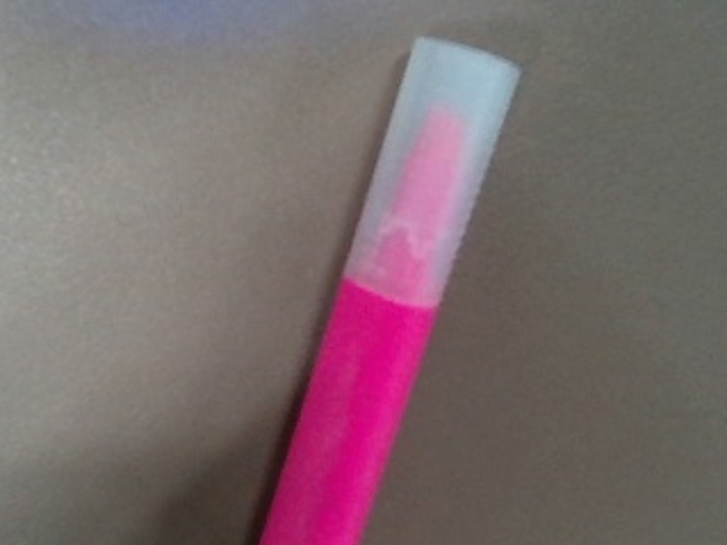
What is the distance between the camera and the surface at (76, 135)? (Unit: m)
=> About 0.126 m.
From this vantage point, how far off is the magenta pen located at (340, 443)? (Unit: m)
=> About 0.133 m.
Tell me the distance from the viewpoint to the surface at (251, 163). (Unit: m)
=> About 0.131 m.
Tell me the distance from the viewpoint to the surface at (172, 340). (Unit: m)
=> About 0.135 m.
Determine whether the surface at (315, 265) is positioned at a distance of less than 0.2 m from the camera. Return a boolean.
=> True
